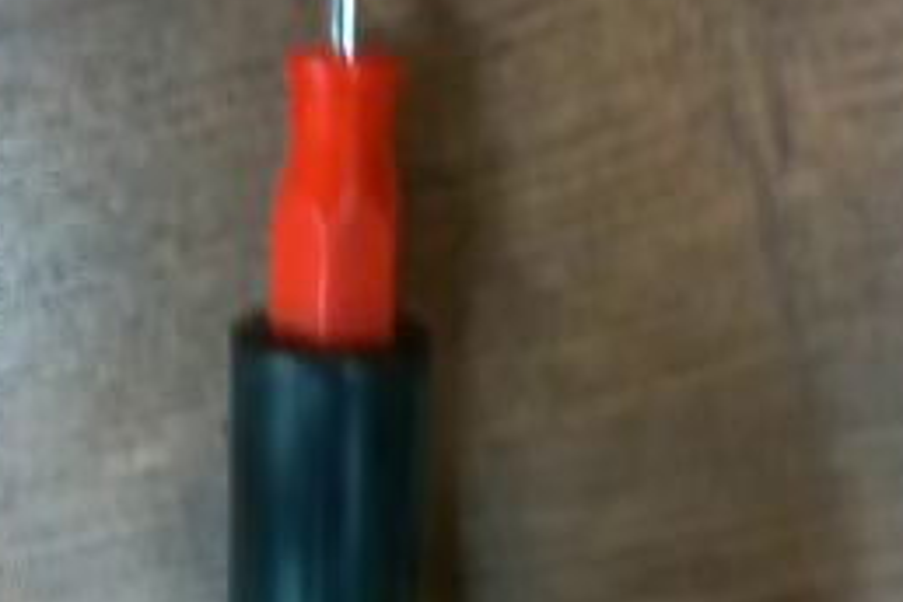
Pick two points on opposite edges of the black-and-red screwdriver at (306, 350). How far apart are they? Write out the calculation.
Physical size ≈ 1.7 cm
Edges: (232, 350), (428, 350)
Size in pixels = 428 − 232 = 196 px
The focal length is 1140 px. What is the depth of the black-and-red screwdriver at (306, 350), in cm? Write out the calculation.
Distance = focal length × physical size ÷ size in pixels = 1140 × 1.7 ÷ 196 = 9.9 cm
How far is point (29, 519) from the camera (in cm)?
11.8
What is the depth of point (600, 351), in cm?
10.8
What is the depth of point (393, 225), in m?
0.095
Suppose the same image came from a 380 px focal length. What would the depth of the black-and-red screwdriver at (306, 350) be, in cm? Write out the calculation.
Distance = focal length × physical size ÷ size in pixels = 380 × 1.7 ÷ 196 = 3.3 cm
